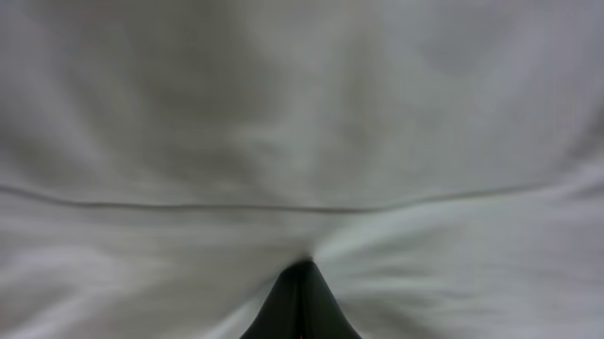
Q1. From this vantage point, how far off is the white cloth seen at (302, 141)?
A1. Around 8.6 centimeters

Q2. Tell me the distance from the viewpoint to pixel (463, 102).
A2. Around 8.8 centimeters

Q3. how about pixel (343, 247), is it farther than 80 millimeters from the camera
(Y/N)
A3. Y

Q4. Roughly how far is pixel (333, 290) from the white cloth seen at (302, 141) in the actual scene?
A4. Around 5.5 centimeters

